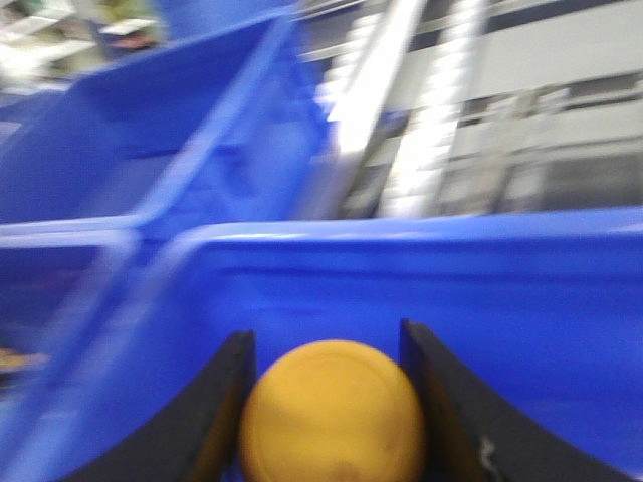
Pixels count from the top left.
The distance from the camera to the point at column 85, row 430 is 27.0 centimeters.
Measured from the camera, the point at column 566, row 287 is 24.8 centimeters away.
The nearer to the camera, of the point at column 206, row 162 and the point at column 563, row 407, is the point at column 563, row 407.
